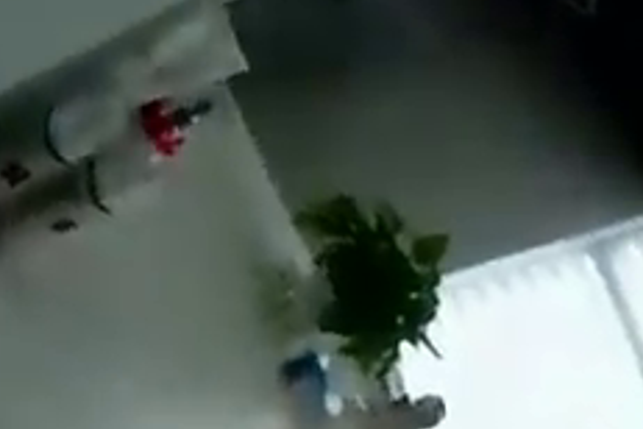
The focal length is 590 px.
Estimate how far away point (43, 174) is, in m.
0.28
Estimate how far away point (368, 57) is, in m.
3.19
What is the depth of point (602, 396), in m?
2.34
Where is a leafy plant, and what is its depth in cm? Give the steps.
Pixel: (385, 271)
Edge pixels: (369, 210), (398, 363)
Size in the image = sqrt((398 - 369)**2 + (363 - 210)**2) = 156 px
Actual size ~ 32.1 cm
Depth = focal length * actual size / size in the image = 590 * 32.1 / 156 = 121.4 cm
